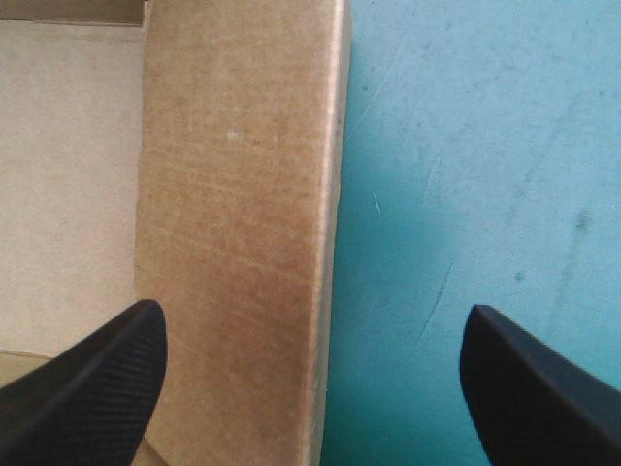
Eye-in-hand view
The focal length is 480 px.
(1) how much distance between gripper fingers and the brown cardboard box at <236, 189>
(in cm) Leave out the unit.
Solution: 5.5
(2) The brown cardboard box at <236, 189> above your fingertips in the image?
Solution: yes
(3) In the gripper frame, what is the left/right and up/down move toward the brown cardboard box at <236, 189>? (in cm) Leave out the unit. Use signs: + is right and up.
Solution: -2.5, 2.6
